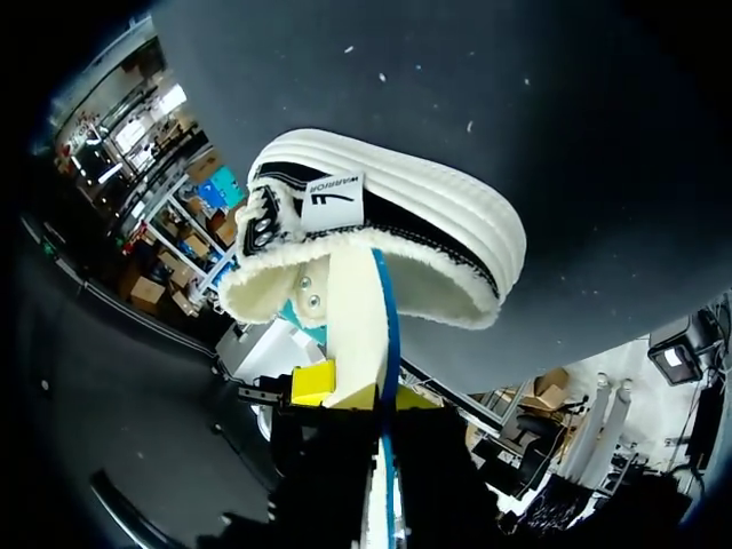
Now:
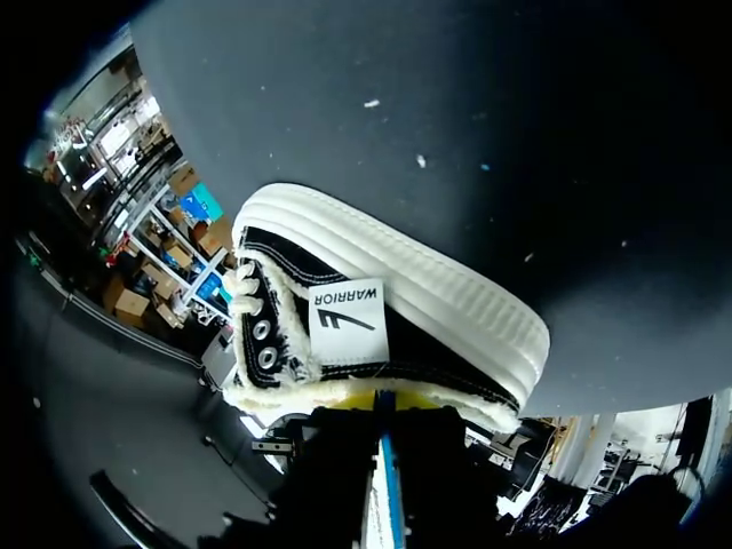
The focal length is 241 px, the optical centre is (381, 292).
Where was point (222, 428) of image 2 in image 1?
[232, 416]
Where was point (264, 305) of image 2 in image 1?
[268, 211]
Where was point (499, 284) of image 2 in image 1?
[459, 168]
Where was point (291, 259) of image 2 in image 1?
[293, 175]
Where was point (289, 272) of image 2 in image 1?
[292, 184]
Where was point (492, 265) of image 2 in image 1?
[448, 150]
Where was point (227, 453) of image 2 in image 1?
[235, 441]
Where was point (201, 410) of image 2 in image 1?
[213, 398]
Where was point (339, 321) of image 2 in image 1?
[326, 199]
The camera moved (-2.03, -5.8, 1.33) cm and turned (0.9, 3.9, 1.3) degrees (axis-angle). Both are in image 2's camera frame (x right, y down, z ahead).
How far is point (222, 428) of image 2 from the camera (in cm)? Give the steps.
Match in image 1: (232, 416)
Lens distortion: too large to triangulate
Depth ~ 286.4 cm
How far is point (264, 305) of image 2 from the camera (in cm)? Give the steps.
Match in image 1: (268, 211)
Lens distortion: too large to triangulate
Depth ~ 12.4 cm
